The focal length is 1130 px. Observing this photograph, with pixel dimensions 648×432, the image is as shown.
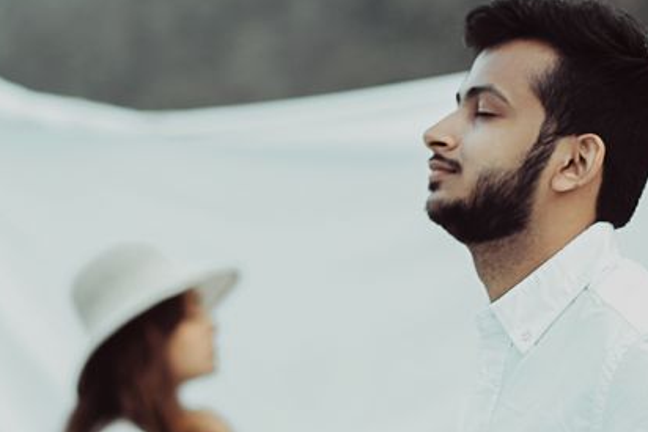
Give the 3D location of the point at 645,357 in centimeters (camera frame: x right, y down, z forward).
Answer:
(26, 11, 94)

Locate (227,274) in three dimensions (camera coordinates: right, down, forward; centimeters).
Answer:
(-18, 11, 206)

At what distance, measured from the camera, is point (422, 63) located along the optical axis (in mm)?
15024

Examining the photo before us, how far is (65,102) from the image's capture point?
8.82 feet

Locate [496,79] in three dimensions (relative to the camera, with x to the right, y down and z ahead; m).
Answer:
(0.16, -0.13, 1.10)

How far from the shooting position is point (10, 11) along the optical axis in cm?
1537

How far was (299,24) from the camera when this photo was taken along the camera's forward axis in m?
15.4

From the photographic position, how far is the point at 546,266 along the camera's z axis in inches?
42.1

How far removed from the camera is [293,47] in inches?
601

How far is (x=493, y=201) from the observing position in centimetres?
107

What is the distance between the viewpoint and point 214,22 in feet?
50.1

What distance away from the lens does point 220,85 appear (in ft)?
49.0
